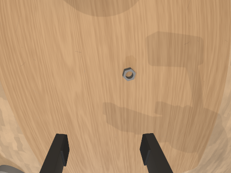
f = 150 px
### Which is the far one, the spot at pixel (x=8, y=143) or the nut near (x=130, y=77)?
the spot at pixel (x=8, y=143)

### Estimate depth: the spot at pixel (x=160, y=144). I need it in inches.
about 9.0 inches

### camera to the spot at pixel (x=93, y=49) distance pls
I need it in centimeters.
about 15.9 centimeters

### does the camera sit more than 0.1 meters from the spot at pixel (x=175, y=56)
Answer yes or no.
yes

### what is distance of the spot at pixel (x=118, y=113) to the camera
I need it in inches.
about 7.7 inches

